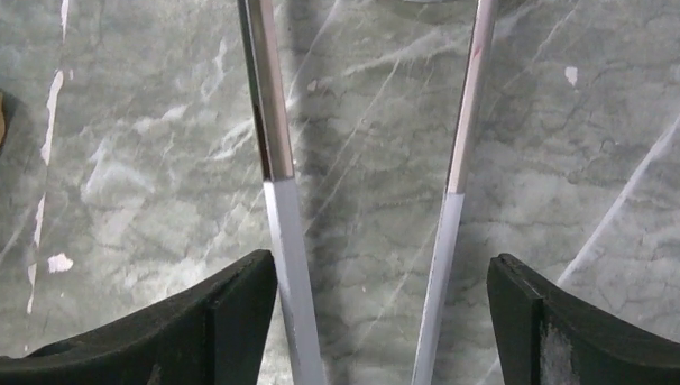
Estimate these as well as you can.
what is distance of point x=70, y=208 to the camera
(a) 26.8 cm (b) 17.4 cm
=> b
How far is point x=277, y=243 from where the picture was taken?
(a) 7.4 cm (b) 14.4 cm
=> b
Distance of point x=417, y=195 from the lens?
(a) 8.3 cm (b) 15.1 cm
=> b
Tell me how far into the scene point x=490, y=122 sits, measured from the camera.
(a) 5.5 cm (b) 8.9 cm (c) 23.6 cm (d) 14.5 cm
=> d
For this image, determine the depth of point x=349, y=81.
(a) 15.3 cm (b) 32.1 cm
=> a
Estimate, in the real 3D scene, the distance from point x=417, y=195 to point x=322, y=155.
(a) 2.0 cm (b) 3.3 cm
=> b
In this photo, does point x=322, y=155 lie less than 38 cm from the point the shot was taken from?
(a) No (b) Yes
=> b
